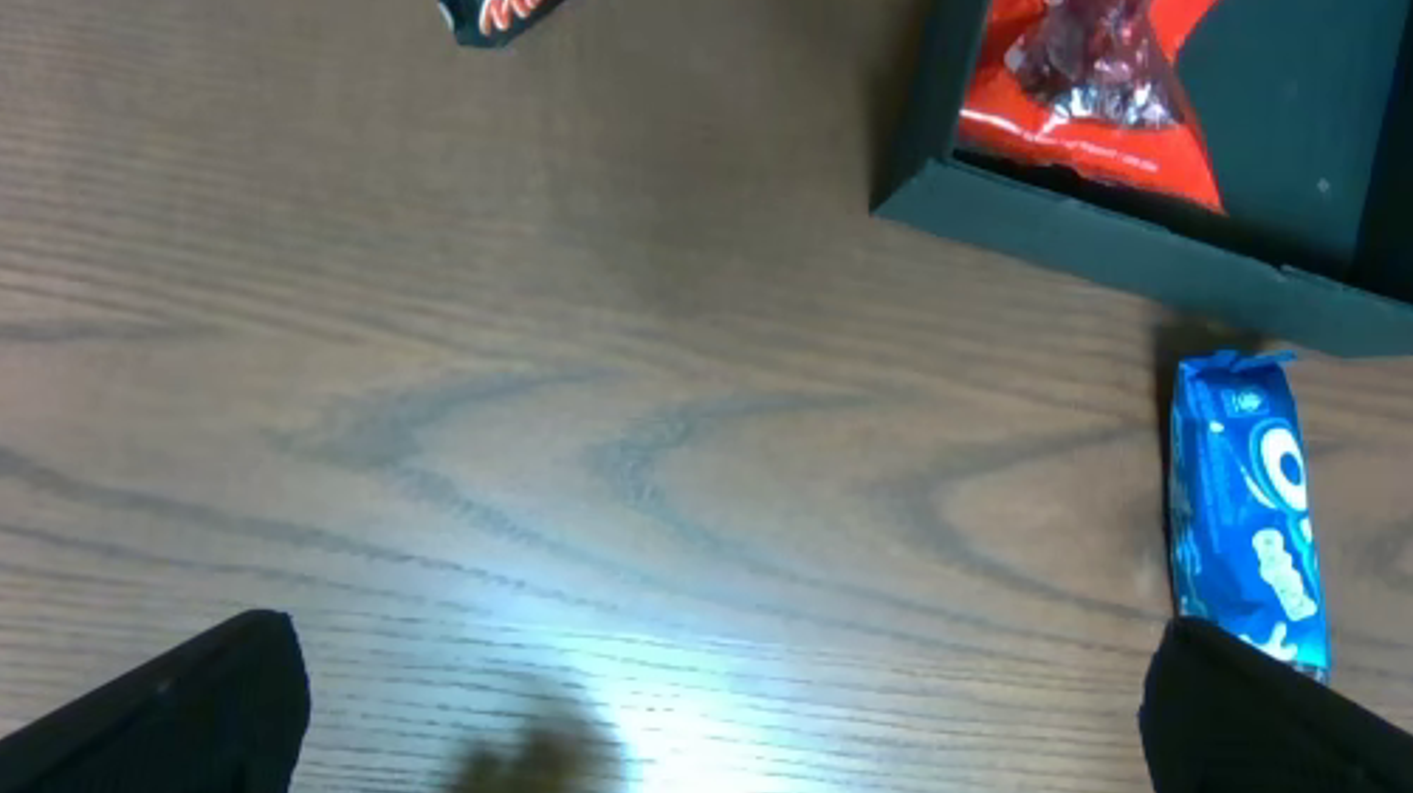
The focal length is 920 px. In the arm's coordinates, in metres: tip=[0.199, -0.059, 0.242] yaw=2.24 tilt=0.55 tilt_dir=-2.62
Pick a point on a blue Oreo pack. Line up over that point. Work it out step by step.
Blue Oreo pack: pixel (1239, 509)
Going straight down, the gripper lands at: (654, 489)
Error right in the image ≈ 0.207 m
Error up in the image ≈ -0.004 m
Image right, in the arm's axes = (cos(yaw), sin(yaw)) = (cos(2.24), sin(2.24)) = (-0.620, 0.784)
Image up, in the arm's axes = (-sin(yaw), cos(yaw)) = (-0.784, -0.620)
Move = error right × image right + error up × image up = 0.207 × (-0.620, 0.784) + (-0.004) × (-0.784, -0.620) = (-0.125, 0.165) m
Goal = tip + move = (0.199, -0.059) + (-0.125, 0.165) = (0.074, 0.106) m
Distance to move = √((-0.125)² + 0.165²) = 0.207 m
Already lined up (within 0.02 m)? 0.207 ≥ 0.02, so no
